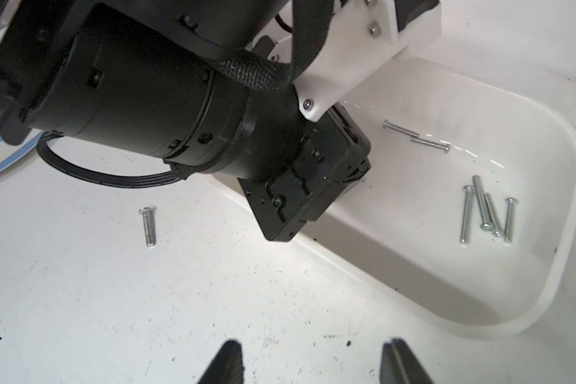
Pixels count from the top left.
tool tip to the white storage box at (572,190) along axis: 11.6 cm.
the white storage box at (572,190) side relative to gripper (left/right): Right.
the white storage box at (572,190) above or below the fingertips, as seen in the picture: Above.
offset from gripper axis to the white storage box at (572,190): Right 15.2 cm, down 2.4 cm.
